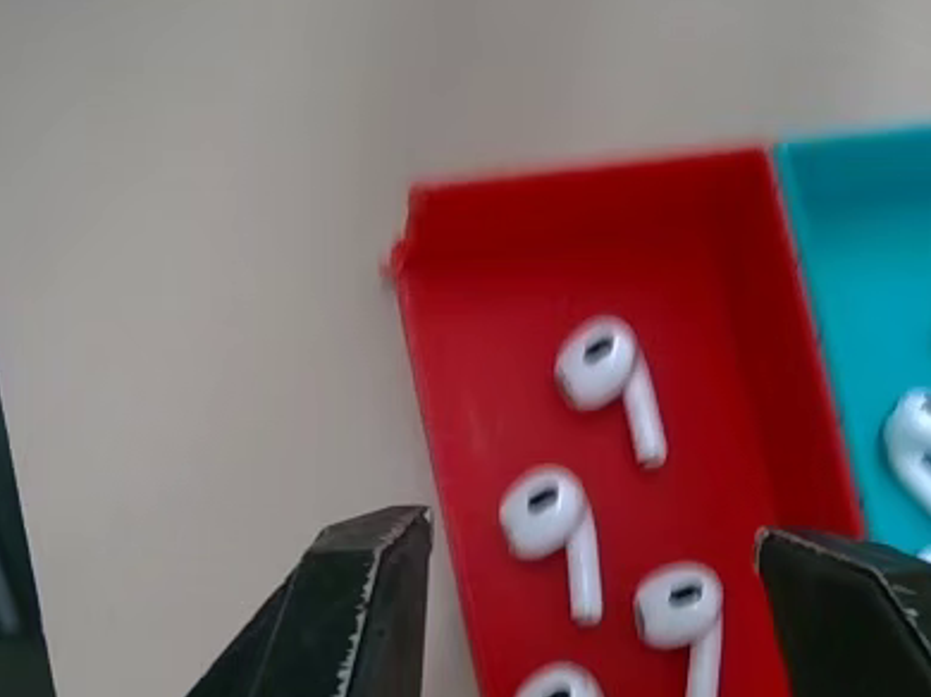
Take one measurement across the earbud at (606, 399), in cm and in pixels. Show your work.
Real span ≈ 1.5 cm
Endpoints: (582, 410), (651, 381)
Span in the image = sqrt((651 - 582)^2 + (410 - 381)^2) = 75 px
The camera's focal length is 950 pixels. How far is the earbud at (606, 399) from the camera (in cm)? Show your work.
Depth = focal length * real span / span in the image = 950 * 1.5 / 75 = 19.0 cm
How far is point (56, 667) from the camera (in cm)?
17.4
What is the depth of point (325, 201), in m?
0.196
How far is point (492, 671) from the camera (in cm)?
18.5
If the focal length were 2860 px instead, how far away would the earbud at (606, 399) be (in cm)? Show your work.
Depth = focal length * real span / span in the image = 2860 * 1.5 / 75 = 57.2 cm
